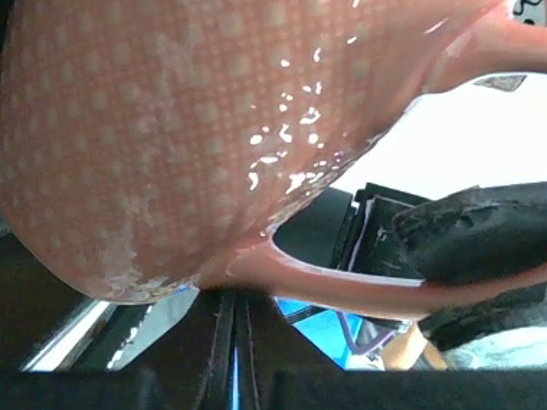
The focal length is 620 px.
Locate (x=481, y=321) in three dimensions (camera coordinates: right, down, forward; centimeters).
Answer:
(2.7, 1.5, 8.3)

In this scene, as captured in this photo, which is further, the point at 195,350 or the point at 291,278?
the point at 291,278

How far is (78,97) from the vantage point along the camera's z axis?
0.10 meters

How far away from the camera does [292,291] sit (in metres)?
0.11

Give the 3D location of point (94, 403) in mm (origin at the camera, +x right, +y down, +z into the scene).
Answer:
(-10, 11, 33)

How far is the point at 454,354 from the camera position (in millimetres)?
86

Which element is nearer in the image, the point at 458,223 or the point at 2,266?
the point at 458,223

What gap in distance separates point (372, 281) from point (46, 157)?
0.200 ft

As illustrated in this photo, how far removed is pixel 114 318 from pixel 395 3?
20.2 cm

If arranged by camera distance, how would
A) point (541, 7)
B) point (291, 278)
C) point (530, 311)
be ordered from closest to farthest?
point (530, 311) < point (291, 278) < point (541, 7)

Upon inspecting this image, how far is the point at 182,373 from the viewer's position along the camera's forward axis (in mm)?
81

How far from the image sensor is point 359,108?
3.73 inches

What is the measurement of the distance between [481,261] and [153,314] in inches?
8.54

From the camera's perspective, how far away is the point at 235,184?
10.0 cm

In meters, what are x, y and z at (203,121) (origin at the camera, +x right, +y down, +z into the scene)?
(-0.011, -0.013, 0.093)

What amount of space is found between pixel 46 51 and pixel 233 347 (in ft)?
0.18

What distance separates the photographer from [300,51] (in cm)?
8.7

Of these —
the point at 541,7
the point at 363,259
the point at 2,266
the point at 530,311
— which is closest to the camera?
the point at 530,311

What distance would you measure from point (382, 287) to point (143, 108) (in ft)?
0.17

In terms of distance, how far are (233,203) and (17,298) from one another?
61mm

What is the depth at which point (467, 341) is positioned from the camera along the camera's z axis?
0.270 ft

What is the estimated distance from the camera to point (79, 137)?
100mm
